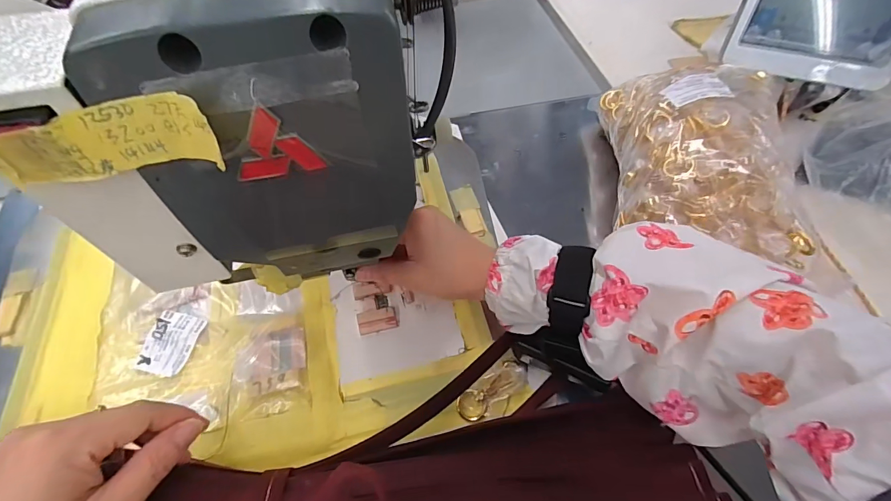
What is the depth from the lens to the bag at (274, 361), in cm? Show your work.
Edge pixels: (273, 316), (273, 415)
Physical size across the line of sight ≈ 7.8 cm
Size in pixels = 415 - 316 = 99 px
Focal length ≈ 400 px
Distance from the camera = focal length * physical size / size in pixels = 400 * 7.8 / 99 = 31.5 cm
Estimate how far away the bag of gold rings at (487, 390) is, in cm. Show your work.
Edge pixels: (463, 419), (527, 364)
Physical size across the line of sight ≈ 6.3 cm
Size in pixels = sqrt((527 - 463)^2 + (419 - 364)^2) = 84 px
Distance from the camera = focal length * physical size / size in pixels = 400 * 6.3 / 84 = 30.0 cm
